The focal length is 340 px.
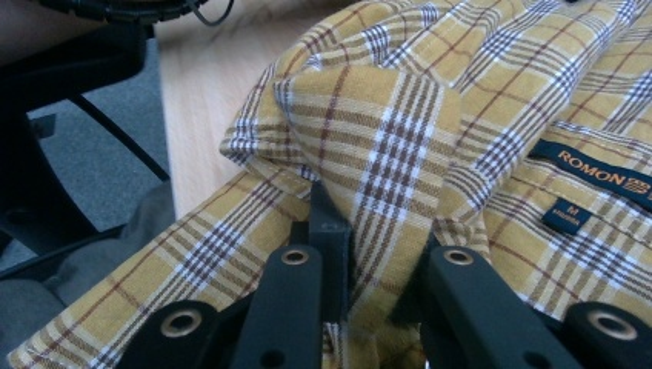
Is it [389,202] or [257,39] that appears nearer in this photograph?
[389,202]

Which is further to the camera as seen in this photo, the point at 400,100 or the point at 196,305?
the point at 400,100

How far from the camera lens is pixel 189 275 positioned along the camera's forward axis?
10.7 cm

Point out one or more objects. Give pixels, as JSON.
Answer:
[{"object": "collar label", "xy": [605, 176]}]

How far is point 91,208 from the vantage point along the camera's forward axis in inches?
35.50

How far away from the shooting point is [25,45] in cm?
19.5

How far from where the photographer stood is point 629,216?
0.124m

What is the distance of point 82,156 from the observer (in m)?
1.010

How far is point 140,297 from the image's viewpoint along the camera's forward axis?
116 mm

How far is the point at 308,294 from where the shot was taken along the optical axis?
0.219 ft

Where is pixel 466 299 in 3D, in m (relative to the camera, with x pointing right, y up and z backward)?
(0.028, -0.023, -0.066)

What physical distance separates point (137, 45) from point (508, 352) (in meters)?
0.253

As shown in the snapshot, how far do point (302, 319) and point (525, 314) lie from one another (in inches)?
1.60

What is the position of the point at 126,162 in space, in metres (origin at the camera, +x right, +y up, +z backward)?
(-0.587, 0.065, -0.983)

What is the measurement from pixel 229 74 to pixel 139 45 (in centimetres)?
7.5

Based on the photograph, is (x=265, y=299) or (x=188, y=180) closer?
(x=265, y=299)

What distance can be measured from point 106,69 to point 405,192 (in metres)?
0.214

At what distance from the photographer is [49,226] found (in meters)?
0.325
